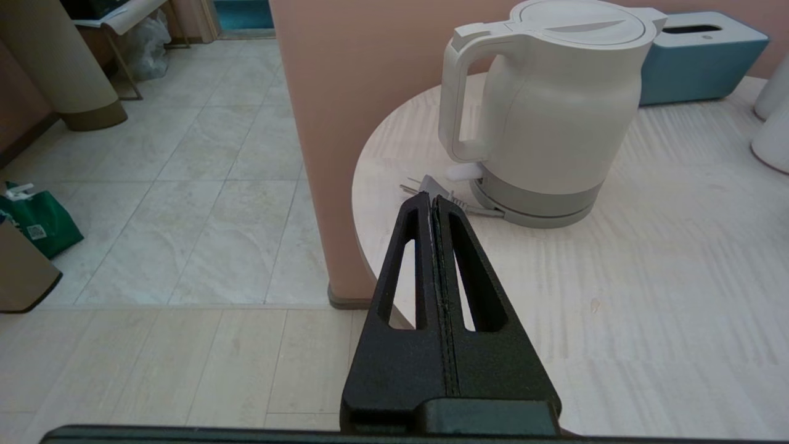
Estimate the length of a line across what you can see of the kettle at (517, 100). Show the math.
Actual size ≈ 17.7 cm
Edges: (442, 83), (629, 126)
Size in the image = sqrt((629 - 442)^2 + (126 - 83)^2) = 192 px
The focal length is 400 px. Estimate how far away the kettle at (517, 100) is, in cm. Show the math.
Depth = focal length * actual size / size in the image = 400 * 17.7 / 192 = 36.9 cm
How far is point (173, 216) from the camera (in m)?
1.542
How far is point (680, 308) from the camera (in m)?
0.364
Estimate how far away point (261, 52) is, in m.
2.557
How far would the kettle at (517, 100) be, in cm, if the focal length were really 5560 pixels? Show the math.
Depth = focal length * actual size / size in the image = 5560 * 17.7 / 192 = 512.6 cm
